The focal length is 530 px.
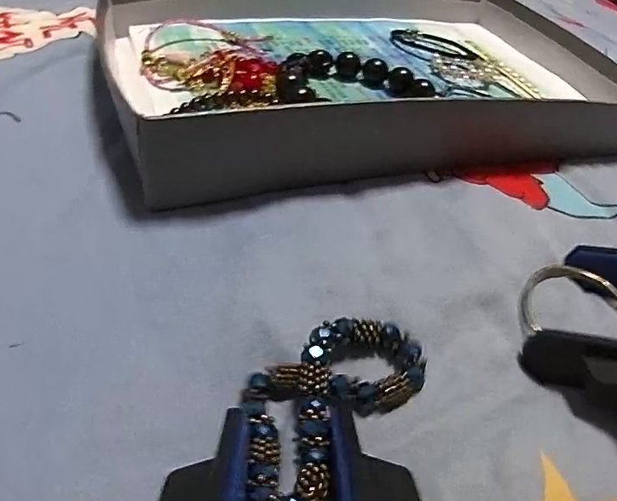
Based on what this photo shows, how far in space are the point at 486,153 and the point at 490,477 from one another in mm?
148

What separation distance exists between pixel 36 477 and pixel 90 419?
1.9cm

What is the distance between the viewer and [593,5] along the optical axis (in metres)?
0.717

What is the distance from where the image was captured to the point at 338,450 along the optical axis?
100 mm

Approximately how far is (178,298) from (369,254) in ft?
0.203

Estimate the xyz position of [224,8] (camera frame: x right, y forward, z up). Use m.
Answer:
(-0.053, 0.315, 0.159)

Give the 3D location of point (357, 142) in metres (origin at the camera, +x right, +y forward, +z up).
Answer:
(0.018, 0.187, 0.039)

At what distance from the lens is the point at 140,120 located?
151 millimetres

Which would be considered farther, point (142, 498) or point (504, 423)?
point (504, 423)

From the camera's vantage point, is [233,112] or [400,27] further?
[400,27]

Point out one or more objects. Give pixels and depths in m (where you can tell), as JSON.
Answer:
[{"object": "blue beaded bracelet", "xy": [312, 413]}, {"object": "shallow grey box", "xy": [377, 159], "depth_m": 0.196}]

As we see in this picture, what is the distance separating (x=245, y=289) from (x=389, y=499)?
0.079 meters

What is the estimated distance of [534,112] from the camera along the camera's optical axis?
0.211 m

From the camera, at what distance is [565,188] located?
21.6 cm

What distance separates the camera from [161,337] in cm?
13.0

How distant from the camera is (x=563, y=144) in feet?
0.766

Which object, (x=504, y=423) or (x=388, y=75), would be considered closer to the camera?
(x=504, y=423)

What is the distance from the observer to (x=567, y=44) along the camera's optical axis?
0.320 m
